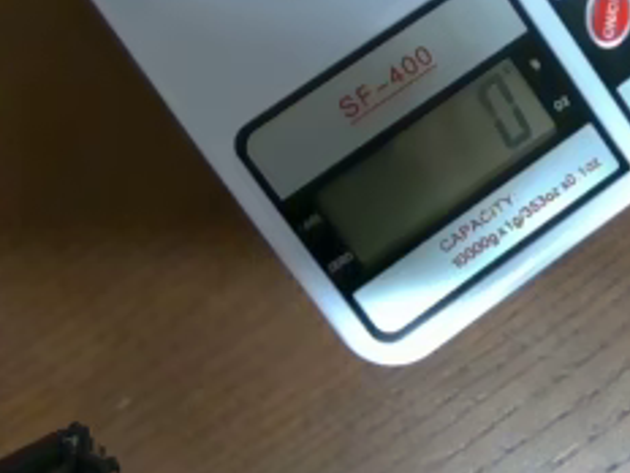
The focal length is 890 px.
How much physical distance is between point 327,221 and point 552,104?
0.179 ft

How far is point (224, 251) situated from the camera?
21.2cm

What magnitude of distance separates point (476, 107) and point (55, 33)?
98 mm

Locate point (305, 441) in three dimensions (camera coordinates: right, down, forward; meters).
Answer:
(-0.001, 0.046, 0.210)

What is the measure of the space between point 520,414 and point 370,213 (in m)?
0.060

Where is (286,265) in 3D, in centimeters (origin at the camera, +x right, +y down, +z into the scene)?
(-0.5, 0.6, 19.2)

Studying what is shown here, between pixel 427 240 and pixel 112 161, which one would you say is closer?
pixel 427 240

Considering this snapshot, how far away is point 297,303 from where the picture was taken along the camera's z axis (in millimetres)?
211

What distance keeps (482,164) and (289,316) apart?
0.187 feet

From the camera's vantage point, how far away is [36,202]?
0.217m

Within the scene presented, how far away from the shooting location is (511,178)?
0.189m

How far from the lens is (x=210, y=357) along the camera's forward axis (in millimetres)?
213

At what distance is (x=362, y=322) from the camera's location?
0.630 feet

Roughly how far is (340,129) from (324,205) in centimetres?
1.6

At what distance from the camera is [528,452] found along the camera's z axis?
20.4cm

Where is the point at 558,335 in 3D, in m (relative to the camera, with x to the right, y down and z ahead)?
(0.057, 0.024, 0.204)

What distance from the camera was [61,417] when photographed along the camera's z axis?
21.6 cm

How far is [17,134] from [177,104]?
1.80 inches

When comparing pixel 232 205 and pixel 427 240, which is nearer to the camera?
pixel 427 240

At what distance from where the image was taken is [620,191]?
188mm

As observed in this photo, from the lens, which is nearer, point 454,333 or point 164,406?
point 454,333
